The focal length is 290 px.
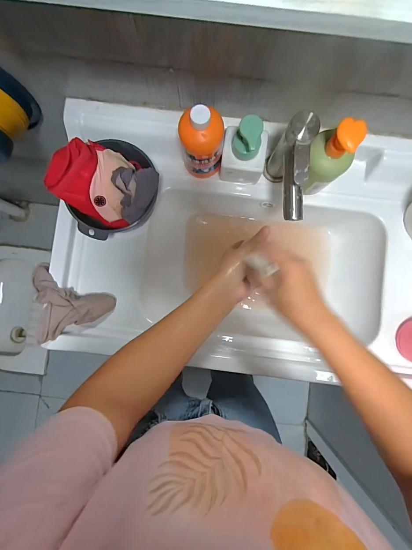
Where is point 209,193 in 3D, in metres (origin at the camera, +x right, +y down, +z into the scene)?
(0.007, -0.170, 0.592)

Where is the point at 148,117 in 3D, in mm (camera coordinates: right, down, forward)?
(-106, -288, 524)

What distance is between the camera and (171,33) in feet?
1.241

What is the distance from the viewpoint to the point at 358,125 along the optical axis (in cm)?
37.3

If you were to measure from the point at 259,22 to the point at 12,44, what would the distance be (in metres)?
0.438

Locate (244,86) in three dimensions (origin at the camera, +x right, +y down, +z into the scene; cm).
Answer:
(6.0, -29.2, 44.2)

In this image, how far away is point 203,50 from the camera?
1.277ft

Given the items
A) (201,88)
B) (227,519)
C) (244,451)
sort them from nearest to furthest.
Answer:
(227,519) < (244,451) < (201,88)

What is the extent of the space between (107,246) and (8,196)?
1061mm

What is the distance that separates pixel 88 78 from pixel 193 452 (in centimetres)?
57.6

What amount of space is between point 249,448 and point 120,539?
0.125m

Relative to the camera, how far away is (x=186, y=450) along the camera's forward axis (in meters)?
0.227

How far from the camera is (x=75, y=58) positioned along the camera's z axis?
45.4cm

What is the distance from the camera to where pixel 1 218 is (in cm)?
135.3

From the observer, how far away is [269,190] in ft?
1.886

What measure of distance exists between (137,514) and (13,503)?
0.083m

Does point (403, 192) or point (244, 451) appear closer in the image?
point (244, 451)

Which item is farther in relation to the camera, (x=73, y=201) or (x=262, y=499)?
(x=73, y=201)

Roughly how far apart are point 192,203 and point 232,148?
162 mm

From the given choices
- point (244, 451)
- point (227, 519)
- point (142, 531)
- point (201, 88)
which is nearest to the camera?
point (142, 531)

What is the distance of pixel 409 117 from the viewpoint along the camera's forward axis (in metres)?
0.459

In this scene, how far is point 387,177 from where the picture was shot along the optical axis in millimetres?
540

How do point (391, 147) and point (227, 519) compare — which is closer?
point (227, 519)
